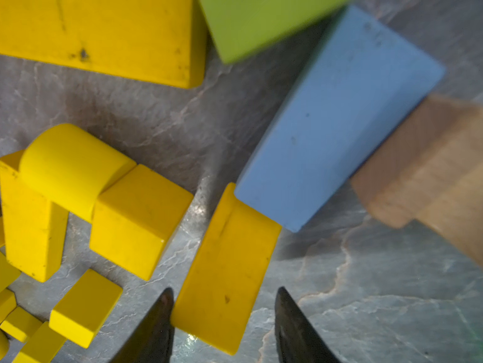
6 centimeters: is the blue block at (339,117) wider than that? Answer yes or no.
=> No.
Which is the more distant of the tan block at (439,168) and the flat yellow block at (226,269)? Tell me briefly.
=> The farther one is the flat yellow block.
Along the viewing direction, how far away is the blue block at (339,117)? [cm] No need to be exact. Tell me briefly.
=> It's roughly 6 centimeters from the lens.
